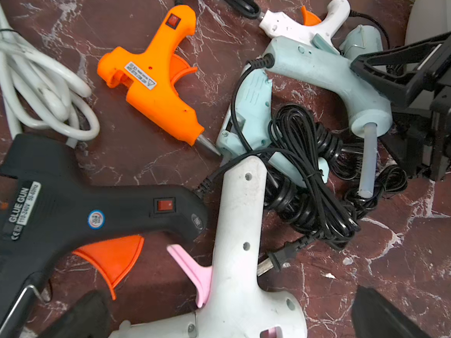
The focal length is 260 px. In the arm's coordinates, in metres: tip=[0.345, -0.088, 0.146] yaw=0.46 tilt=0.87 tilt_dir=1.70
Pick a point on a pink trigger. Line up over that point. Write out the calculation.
Pink trigger: pixel (198, 273)
Where the gripper would land: (173, 272)
Offset right in the picture ≈ 0.015 m
Offset up in the picture ≈ 0.001 m
Picture right, in the arm's axes = (cos(yaw), sin(yaw)) = (cos(0.46), sin(0.46)) = (0.896, 0.444)
Picture up, in the arm's axes = (-sin(yaw), cos(yaw)) = (-0.444, 0.896)
Move = offset right · picture right + offset up · picture up = 0.015 · (0.896, 0.444) + 0.001 · (-0.444, 0.896) = (0.013, 0.008) m
Target = tip + move = (0.345, -0.088) + (0.013, 0.008) = (0.358, -0.080) m
Distance to move = √(0.013² + 0.008²) = 0.015 m
Lined up before moving (within 0.02 m)? 0.015 < 0.02, so yes
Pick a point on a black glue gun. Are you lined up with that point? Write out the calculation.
Black glue gun: pixel (62, 214)
Where the gripper would land: (173, 272)
Offset right in the picture ≈ -0.079 m
Offset up in the picture ≈ 0.037 m
Picture right, in the arm's axes = (cos(yaw), sin(yaw)) = (cos(0.46), sin(0.46)) = (0.896, 0.444)
Picture up, in the arm's axes = (-sin(yaw), cos(yaw)) = (-0.444, 0.896)
Move = offset right · picture right + offset up · picture up = -0.079 · (0.896, 0.444) + 0.037 · (-0.444, 0.896) = (-0.087, -0.002) m
Target = tip + move = (0.345, -0.088) + (-0.087, -0.002) = (0.258, -0.090) m
Distance to move = √((-0.087)² + (-0.002)²) = 0.087 m
Lined up (within 0.02 m)? 0.087 ≥ 0.02, so no
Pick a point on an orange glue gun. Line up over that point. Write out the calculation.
Orange glue gun: pixel (150, 72)
Where the gripper would land: (173, 272)
Offset right in the picture ≈ -0.035 m
Offset up in the picture ≈ 0.155 m
Picture right, in the arm's axes = (cos(yaw), sin(yaw)) = (cos(0.46), sin(0.46)) = (0.896, 0.444)
Picture up, in the arm's axes = (-sin(yaw), cos(yaw)) = (-0.444, 0.896)
Move = offset right · picture right + offset up · picture up = -0.035 · (0.896, 0.444) + 0.155 · (-0.444, 0.896) = (-0.100, 0.123) m
Target = tip + move = (0.345, -0.088) + (-0.100, 0.123) = (0.245, 0.035) m
Distance to move = √((-0.100)² + 0.123²) = 0.159 m
Lined up before moving (within 0.02 m)? 0.159 ≥ 0.02, so no
